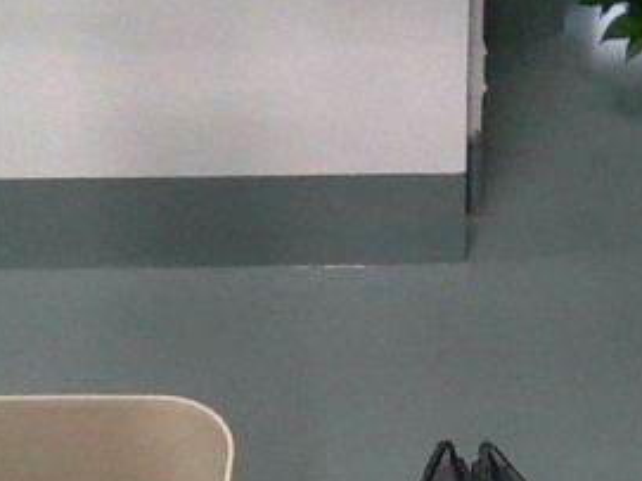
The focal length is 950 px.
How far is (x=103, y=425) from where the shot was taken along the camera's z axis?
1.844ft

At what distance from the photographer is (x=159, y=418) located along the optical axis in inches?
21.98

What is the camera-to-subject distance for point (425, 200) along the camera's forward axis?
3.527 ft

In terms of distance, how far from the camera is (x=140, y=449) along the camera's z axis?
0.570 metres

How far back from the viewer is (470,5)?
3.175 feet

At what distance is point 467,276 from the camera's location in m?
1.087

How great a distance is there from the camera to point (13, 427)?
0.565 m

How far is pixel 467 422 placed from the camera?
2.840 ft

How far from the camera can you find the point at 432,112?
1.020 metres
